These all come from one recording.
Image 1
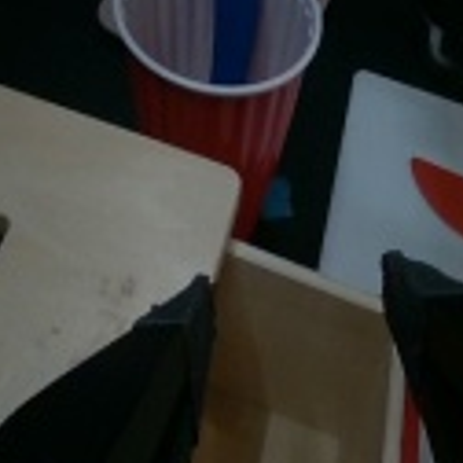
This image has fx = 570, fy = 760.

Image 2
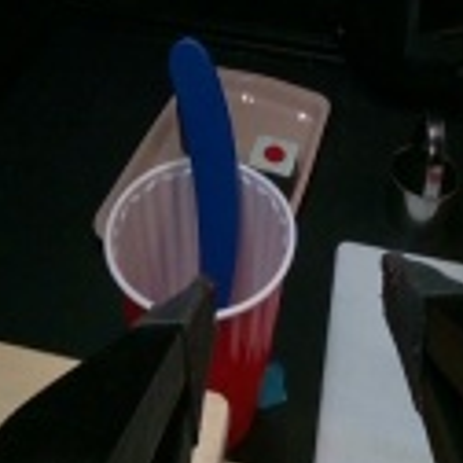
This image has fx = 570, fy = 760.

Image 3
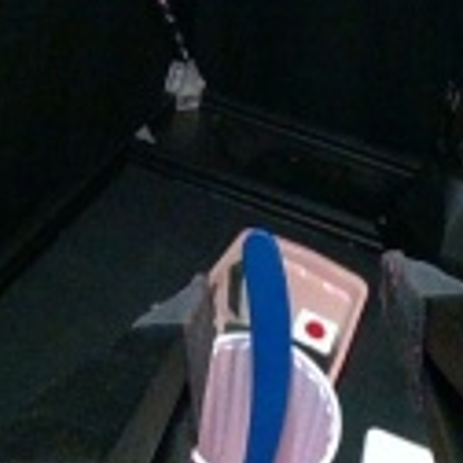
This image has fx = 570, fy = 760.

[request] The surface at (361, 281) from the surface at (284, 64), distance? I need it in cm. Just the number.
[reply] 29.9
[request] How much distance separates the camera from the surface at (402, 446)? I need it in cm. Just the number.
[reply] 41.2
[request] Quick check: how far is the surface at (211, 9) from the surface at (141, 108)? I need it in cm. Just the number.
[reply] 15.7
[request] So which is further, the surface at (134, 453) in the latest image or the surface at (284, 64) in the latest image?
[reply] surface at (284, 64) in the latest image
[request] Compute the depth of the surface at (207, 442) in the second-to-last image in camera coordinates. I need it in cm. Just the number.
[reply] 20.6
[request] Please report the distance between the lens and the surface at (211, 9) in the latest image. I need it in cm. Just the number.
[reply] 76.1
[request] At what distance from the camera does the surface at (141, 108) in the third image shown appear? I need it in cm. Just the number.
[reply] 68.8
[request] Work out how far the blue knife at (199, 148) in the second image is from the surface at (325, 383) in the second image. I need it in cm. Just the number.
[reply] 12.8
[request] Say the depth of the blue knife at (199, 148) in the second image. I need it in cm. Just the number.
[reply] 28.8
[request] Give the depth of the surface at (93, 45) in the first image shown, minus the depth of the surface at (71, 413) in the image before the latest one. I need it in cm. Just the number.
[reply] 28.6
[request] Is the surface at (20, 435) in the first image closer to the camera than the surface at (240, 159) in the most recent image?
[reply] yes
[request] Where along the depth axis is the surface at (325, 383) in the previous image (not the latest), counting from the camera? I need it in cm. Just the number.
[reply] 33.1
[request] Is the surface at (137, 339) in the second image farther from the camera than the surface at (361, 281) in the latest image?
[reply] no
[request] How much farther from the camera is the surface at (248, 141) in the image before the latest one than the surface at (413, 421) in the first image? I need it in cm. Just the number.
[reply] 30.0
